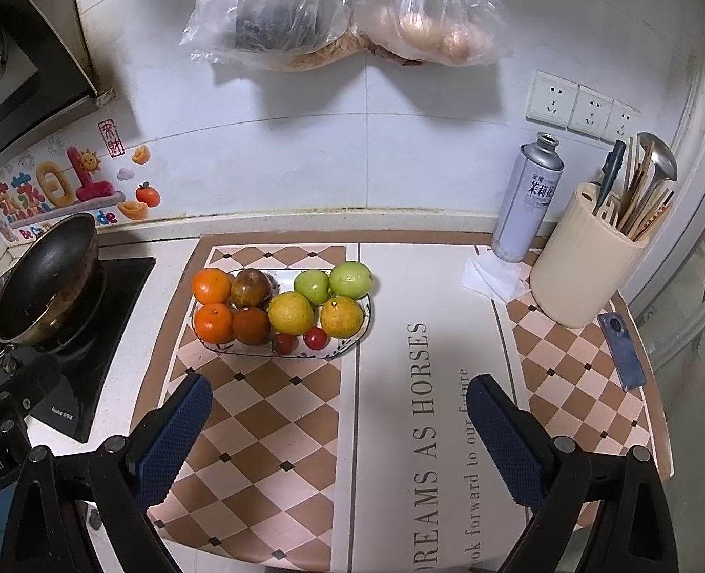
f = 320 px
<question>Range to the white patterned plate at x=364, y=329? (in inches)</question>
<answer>around 17.3 inches</answer>
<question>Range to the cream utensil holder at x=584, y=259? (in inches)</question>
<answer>around 14.6 inches</answer>
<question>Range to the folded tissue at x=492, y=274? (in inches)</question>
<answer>around 20.2 inches</answer>
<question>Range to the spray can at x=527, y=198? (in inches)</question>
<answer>around 17.5 inches</answer>
